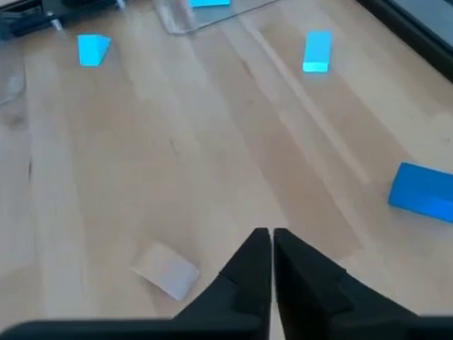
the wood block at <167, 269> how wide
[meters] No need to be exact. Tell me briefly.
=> Edge to edge, the wood block at <167, 269> spans 0.03 m.
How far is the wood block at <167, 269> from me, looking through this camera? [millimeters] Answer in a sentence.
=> Measured from the camera, the wood block at <167, 269> is 296 mm away.
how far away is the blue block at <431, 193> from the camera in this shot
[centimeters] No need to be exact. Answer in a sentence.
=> From the lens, the blue block at <431, 193> is about 30 cm away.
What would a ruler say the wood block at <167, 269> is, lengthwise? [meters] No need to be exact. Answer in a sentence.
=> End to end, the wood block at <167, 269> spans about 0.06 m.
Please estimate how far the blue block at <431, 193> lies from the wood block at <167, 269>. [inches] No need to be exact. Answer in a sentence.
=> The wood block at <167, 269> lies at a distance from the blue block at <431, 193> of about 9 in.
